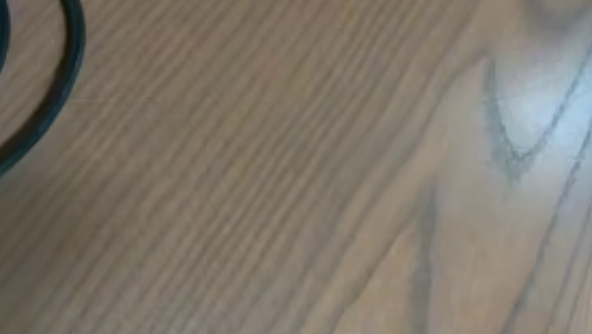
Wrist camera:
Looking through the camera, the surface at 367,123 is about 27.3 centimetres away.
Seen from the camera, of the surface at 556,173 and the surface at 220,29 the further one is the surface at 556,173.
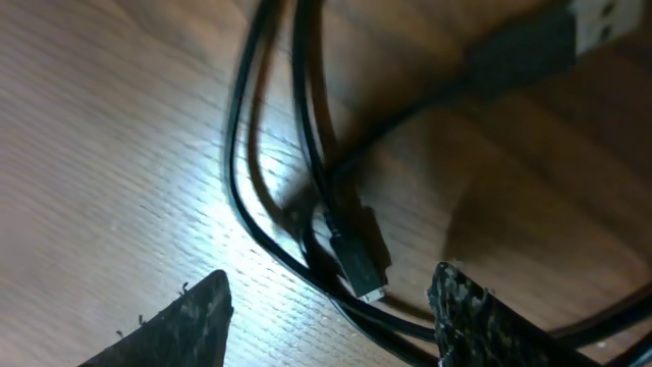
Looking through the camera, the surface at 567,272 is about 10.0 centimetres away.
Seen from the camera, of the surface at 26,108 and the surface at 594,133 the further one is the surface at 26,108.
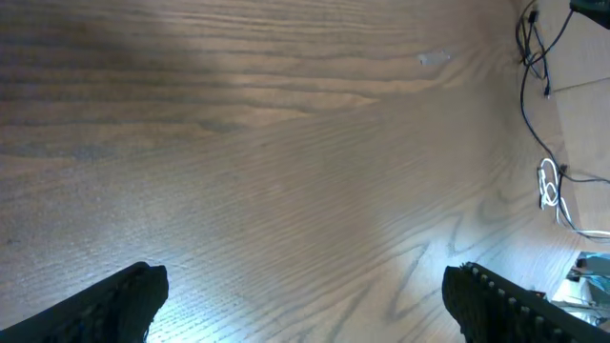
Looking through the camera, the surface at 43,115 is about 17.5 centimetres away.
Seen from the camera, of the surface at 371,324 and the surface at 438,23 the further one is the surface at 438,23.
